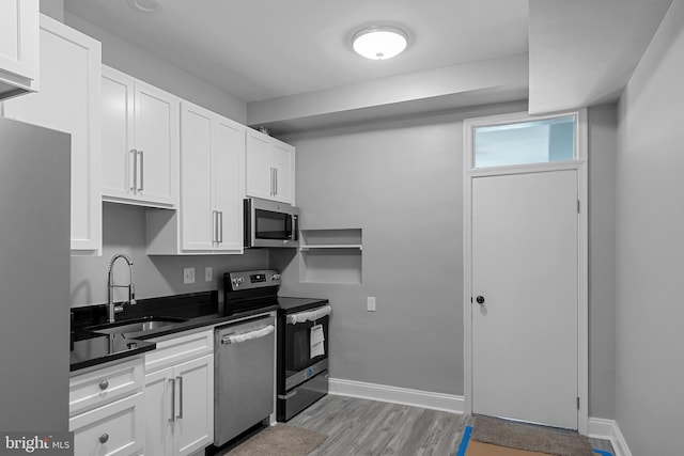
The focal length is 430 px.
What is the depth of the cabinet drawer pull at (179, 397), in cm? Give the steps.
Edges: (180, 376), (179, 419)
Real span ≈ 25.0 cm
Span in the image = √((180 − 179)² + (419 − 376)²) = 43 px
Depth = focal length × real span ÷ span in the image = 430 × 25.0 ÷ 43 = 250.0 cm
